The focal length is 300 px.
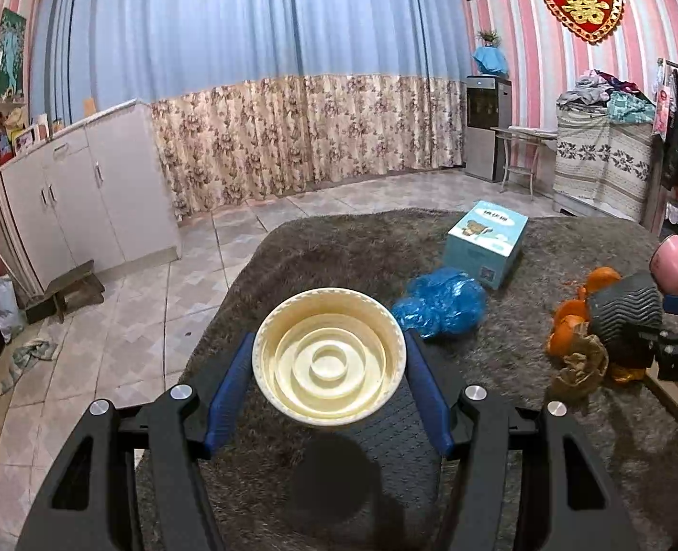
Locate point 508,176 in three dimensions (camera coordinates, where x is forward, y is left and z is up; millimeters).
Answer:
(2327, -1602, 905)

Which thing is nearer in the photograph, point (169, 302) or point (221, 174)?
point (169, 302)

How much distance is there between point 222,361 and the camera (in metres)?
0.090

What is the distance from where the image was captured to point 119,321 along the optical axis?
3.398ft

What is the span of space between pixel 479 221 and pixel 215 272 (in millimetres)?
1283

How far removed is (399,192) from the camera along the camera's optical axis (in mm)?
2199

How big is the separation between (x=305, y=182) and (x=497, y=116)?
6.067ft

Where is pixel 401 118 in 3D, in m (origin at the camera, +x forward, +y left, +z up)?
(2.322, -0.566, 1.385)

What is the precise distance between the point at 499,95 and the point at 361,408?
2894mm

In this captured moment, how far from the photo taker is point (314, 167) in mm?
2266

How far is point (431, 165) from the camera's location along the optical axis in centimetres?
266.7

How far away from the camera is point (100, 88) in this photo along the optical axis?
118.8 cm

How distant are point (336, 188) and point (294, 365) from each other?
2.385 metres

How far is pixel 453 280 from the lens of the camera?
0.715 ft

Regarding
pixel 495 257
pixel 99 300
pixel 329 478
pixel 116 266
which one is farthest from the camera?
pixel 116 266

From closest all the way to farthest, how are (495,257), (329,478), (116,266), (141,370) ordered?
(329,478) → (495,257) → (141,370) → (116,266)

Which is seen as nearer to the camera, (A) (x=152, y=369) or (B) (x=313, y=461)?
(B) (x=313, y=461)

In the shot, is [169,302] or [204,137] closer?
[169,302]

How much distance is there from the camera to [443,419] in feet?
0.220

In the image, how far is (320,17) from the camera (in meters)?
1.613

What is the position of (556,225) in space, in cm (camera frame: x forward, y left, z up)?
(36.3, -33.8, 7.2)

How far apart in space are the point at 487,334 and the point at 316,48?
2.348 metres

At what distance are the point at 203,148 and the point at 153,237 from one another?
31.93 inches
